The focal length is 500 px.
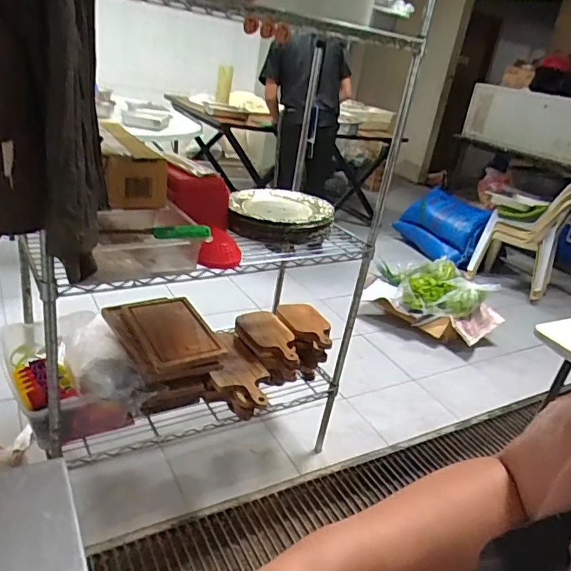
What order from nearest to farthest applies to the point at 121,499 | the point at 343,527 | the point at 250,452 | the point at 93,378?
the point at 343,527 < the point at 93,378 < the point at 121,499 < the point at 250,452

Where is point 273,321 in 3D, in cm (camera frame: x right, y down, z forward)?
(-3.9, 12.2, 168.8)

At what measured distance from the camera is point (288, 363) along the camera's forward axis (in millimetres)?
1622

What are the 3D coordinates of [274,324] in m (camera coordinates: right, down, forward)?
(-0.037, 0.132, 1.680)

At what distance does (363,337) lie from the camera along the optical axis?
284.0 centimetres

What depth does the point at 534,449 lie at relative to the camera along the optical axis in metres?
0.306

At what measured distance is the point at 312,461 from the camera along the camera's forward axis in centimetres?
188.0

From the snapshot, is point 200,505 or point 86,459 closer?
point 86,459

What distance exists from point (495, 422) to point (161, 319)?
5.419 feet

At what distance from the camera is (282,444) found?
191.9cm

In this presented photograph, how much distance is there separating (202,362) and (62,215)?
64.7 centimetres

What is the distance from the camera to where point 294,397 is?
1701 mm

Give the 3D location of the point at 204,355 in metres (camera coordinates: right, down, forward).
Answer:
(-0.221, 0.191, 1.356)

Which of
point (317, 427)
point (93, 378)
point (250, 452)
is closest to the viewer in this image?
point (93, 378)

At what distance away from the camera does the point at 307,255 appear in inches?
56.14

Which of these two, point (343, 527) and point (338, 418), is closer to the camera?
point (343, 527)

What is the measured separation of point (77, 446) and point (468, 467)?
125.3 centimetres

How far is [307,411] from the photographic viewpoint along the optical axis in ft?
6.940

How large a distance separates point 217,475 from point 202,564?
28.5 cm

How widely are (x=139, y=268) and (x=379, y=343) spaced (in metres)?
1.989

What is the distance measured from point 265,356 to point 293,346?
0.106 meters

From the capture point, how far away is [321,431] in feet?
6.680

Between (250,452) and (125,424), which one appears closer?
(125,424)
